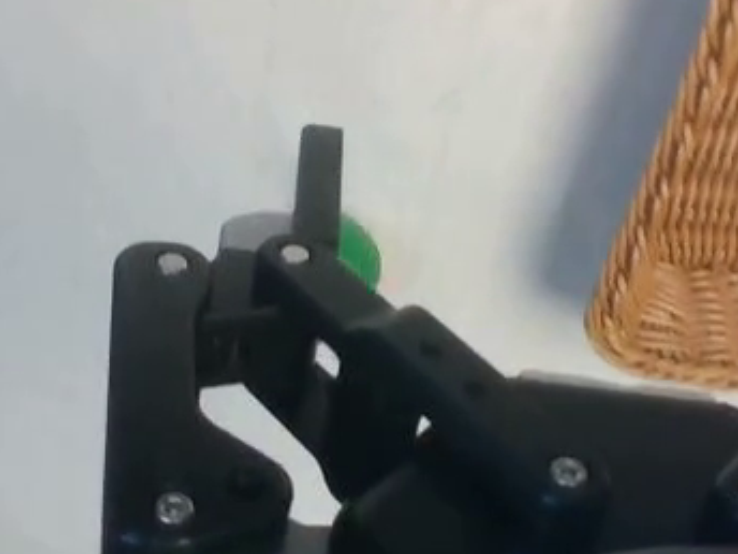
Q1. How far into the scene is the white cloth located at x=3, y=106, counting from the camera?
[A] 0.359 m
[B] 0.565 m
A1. [B] 0.565 m

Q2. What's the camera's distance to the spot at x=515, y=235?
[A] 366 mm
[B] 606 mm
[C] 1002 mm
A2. [B] 606 mm

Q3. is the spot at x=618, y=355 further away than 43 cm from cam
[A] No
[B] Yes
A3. [B] Yes

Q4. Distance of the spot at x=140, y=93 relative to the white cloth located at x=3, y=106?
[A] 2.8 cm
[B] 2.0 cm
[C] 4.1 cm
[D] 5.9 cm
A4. [D] 5.9 cm

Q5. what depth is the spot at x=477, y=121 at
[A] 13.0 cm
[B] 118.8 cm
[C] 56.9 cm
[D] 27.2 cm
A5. [C] 56.9 cm

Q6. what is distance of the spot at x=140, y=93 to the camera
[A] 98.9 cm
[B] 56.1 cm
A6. [B] 56.1 cm

